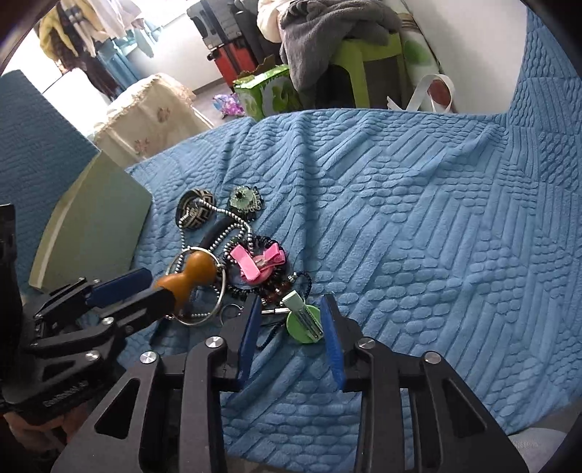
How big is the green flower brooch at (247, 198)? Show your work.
Actual size: about 3.1 cm
Opposite edges: (237, 214), (255, 186)
Size in the image = sqrt((255 - 237)^2 + (214 - 186)^2) = 33 px
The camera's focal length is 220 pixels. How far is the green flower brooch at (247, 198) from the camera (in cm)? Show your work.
Depth = focal length * actual size / size in the image = 220 * 3.1 / 33 = 20.7 cm
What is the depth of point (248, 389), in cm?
12.5
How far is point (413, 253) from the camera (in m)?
0.14
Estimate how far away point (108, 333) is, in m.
0.08
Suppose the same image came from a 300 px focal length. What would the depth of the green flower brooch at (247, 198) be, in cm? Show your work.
Depth = focal length * actual size / size in the image = 300 * 3.1 / 33 = 28.2 cm
